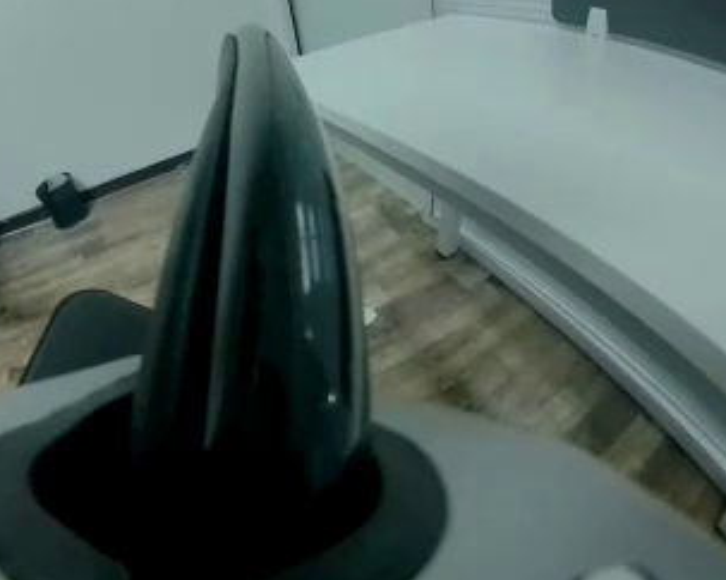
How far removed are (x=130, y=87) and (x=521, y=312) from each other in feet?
6.273

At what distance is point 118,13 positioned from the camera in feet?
3.493

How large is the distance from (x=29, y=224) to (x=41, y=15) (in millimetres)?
1205

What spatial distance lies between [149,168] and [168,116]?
13.27 inches

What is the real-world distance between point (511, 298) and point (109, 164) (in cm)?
194.3

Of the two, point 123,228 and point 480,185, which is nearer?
point 480,185

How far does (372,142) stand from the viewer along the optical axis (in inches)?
16.43

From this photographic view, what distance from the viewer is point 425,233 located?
1.422 metres

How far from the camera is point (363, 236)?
4.666 ft

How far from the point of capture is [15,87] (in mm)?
981

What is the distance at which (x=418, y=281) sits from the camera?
1.272 meters

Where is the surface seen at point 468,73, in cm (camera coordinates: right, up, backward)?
(18.0, 30.6, -50.7)

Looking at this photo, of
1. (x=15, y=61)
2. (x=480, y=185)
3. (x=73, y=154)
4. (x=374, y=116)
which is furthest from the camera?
(x=73, y=154)

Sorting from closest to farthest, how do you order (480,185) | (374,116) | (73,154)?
1. (480,185)
2. (374,116)
3. (73,154)

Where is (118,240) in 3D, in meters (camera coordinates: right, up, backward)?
(-1.100, 0.176, -1.402)

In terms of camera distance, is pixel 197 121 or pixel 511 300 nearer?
pixel 511 300

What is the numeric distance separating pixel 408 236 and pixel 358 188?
0.372 meters

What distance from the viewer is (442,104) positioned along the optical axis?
0.436 metres

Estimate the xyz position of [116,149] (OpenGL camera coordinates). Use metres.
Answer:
(-1.274, 0.704, -1.497)

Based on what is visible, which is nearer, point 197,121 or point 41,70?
point 41,70

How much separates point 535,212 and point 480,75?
0.316 metres

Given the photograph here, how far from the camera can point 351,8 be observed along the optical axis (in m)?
1.119

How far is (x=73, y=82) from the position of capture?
1144 mm
